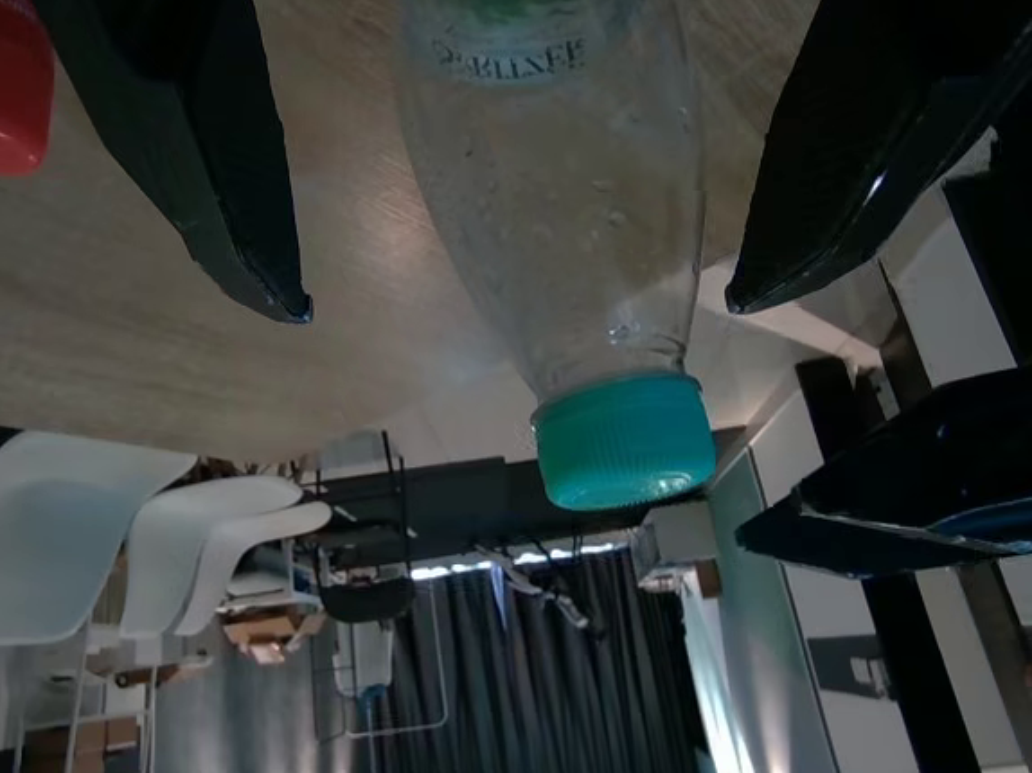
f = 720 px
1. Horizontally speaking, is the green cap seen at <626, 441> between the bottle seen at <2, 130> and the left edge of the image?
No
2. Which of the green cap seen at <626, 441> or the bottle seen at <2, 130> has the larger y coordinate if y increases downward in the image?
The green cap
3. If a torch held at the camera lights two identical objects, which ends up lit more strongly, the bottle seen at <2, 130> or the green cap seen at <626, 441>?
The green cap
4. Scanning the image from right to left, is the bottle seen at <2, 130> passed before the green cap seen at <626, 441>?
No
5. Suppose a person claims the bottle seen at <2, 130> is closer to the lens than the green cap seen at <626, 441>. Is that person wrong or right?
Wrong
